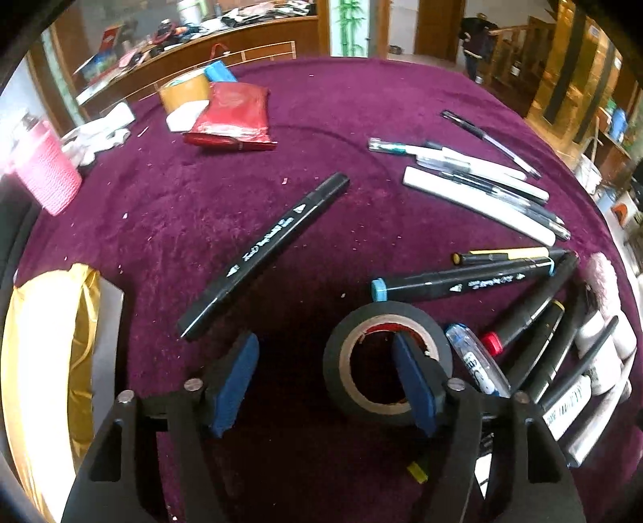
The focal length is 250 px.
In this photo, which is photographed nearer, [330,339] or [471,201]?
[330,339]

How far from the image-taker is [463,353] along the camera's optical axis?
107mm

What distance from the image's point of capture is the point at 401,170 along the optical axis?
18.4 centimetres

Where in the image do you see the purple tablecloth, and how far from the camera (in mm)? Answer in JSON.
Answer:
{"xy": [342, 104], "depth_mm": 247}

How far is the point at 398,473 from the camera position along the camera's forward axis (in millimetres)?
89

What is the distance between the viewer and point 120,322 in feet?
0.42

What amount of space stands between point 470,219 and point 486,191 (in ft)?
0.12

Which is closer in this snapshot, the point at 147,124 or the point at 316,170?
the point at 316,170

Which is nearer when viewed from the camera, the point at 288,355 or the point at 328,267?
the point at 288,355

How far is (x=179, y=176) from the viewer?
194 millimetres

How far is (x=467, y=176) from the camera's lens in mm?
172

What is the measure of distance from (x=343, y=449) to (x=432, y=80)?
20.60 inches

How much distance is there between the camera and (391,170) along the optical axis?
7.26 inches

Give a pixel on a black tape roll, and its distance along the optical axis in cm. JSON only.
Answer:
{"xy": [388, 364], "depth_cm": 11.7}

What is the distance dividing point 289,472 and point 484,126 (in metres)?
0.40

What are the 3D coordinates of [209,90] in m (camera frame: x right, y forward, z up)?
(-0.142, 0.226, 0.231)

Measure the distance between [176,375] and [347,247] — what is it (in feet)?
0.42

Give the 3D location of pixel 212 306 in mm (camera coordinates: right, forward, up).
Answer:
(-57, 120, -18)

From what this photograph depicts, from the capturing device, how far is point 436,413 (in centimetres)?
6.2
